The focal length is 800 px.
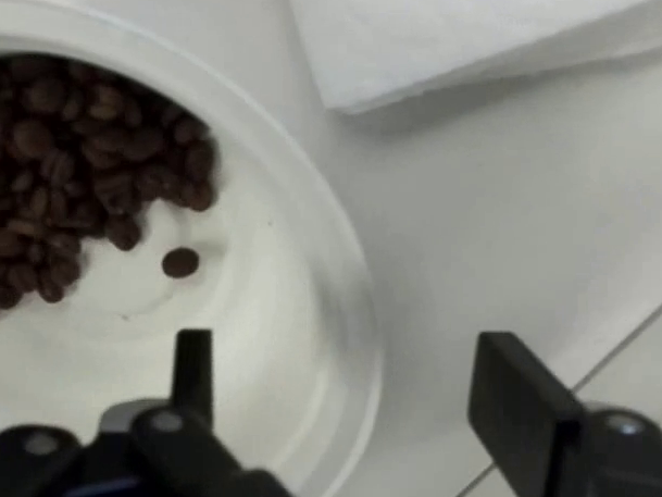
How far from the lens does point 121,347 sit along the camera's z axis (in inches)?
8.24

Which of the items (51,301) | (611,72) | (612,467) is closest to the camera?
(612,467)

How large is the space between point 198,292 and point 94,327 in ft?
0.10

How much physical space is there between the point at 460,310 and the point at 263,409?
0.06 meters

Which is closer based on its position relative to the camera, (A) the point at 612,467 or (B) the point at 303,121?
(A) the point at 612,467

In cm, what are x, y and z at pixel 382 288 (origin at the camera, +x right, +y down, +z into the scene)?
(1.2, 1.0, 20.8)

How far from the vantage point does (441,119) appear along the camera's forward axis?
186 mm

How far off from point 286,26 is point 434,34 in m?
0.04

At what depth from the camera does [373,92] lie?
0.17 metres

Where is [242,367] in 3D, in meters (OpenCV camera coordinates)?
(-0.023, 0.030, 0.203)

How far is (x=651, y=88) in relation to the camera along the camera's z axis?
0.595 ft

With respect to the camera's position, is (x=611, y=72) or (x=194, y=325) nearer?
(x=611, y=72)

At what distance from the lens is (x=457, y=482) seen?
23.7 centimetres

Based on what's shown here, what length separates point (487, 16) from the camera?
15.9cm

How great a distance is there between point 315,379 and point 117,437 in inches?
2.84

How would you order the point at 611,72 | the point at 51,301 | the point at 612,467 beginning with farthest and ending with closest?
1. the point at 51,301
2. the point at 611,72
3. the point at 612,467

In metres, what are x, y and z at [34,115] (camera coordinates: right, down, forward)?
(-0.066, -0.030, 0.173)

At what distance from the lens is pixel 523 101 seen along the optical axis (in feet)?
0.60

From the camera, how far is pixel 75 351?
209 millimetres

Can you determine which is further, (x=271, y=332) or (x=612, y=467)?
(x=271, y=332)

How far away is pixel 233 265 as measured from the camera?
19.9 centimetres

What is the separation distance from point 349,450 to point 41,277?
0.289 feet
